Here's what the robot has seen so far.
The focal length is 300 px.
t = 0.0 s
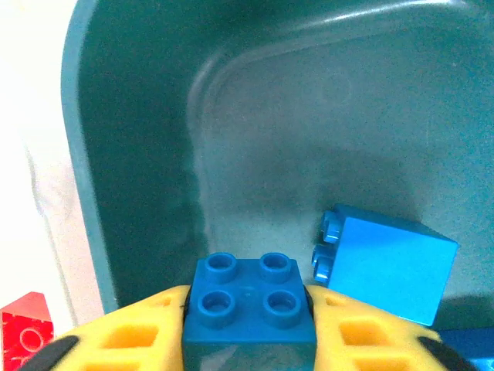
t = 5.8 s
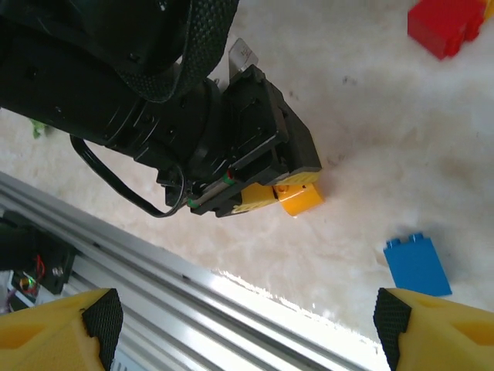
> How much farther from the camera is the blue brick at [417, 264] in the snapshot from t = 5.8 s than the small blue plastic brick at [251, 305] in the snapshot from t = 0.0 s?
12.6 cm
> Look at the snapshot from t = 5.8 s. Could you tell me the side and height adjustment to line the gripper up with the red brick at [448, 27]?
right 14.5 cm, up 8.3 cm
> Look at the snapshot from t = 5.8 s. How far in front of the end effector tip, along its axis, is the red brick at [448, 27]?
17.5 cm
